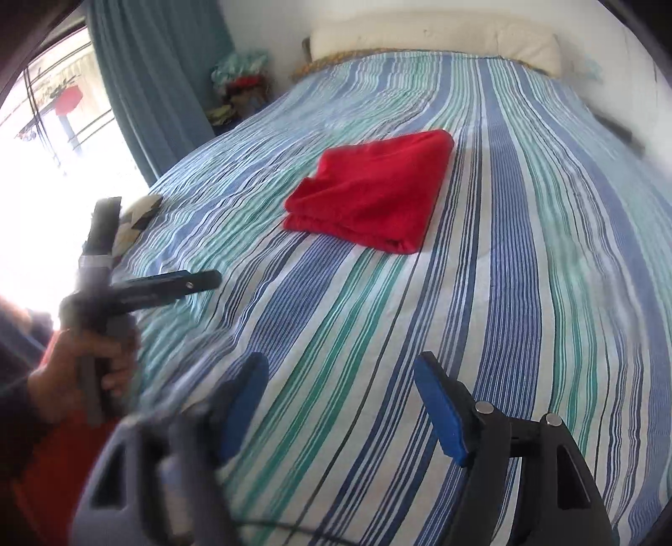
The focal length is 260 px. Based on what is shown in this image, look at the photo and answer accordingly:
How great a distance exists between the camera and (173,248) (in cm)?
37.4

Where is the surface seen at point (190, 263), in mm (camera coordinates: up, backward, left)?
(38, -323, 215)

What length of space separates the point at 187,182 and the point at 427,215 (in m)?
0.702

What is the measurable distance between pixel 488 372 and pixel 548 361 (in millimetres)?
54

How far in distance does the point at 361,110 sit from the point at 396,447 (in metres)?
0.919

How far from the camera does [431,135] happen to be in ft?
1.115

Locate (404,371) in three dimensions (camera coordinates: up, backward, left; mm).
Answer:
(-57, -170, -44)

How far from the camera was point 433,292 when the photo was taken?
20.5cm

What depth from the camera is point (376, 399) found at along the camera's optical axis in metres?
0.162

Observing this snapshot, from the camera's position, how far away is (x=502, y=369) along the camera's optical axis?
150 mm

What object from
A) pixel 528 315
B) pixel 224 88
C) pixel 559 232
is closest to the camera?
pixel 528 315

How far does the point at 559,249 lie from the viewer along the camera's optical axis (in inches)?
7.76

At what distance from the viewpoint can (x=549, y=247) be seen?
20.1 cm

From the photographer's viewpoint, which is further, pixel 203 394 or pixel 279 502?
pixel 203 394

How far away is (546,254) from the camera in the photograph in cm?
19.7

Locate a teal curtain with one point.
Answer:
(155, 71)

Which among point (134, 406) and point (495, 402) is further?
point (134, 406)

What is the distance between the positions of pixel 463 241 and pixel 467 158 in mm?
206

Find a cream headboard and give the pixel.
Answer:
(441, 38)
